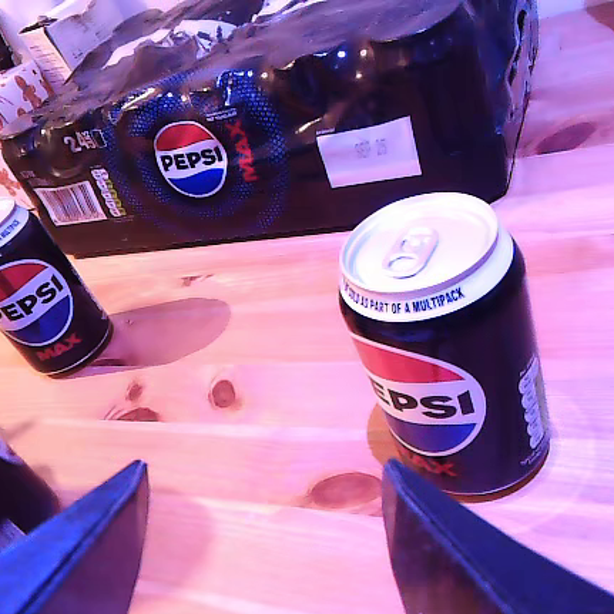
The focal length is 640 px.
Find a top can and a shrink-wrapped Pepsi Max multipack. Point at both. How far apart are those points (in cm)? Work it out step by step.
Top can: at (433, 252), depth ~ 21.2 cm
Shrink-wrapped Pepsi Max multipack: at (214, 124), depth ~ 43.5 cm
Offset across the image ~ 14.6 cm
Depth offset = 43.5 - 21.2 = 22.3 cm
Straight-line distance = sqrt(offset across the image**2 + depth offset**2) = sqrt(14.6**2 + 22.3**2) = 26.7 cm
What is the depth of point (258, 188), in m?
0.453
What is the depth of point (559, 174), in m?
0.404
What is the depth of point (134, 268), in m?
0.533
